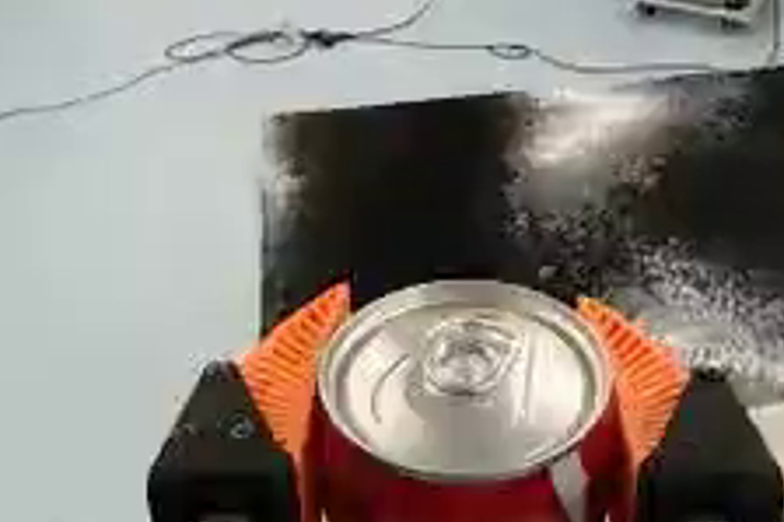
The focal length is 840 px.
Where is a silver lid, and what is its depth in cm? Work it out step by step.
Pixel: (460, 376)
Endpoints: (320, 380), (610, 380)
Span in pixels = 610 - 320 = 290 px
Real span ≈ 5.4 cm
Distance = focal length * real span / span in pixels = 840 * 5.4 / 290 = 15.6 cm
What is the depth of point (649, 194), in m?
0.526
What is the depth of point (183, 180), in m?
2.050
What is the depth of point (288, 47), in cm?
280.3
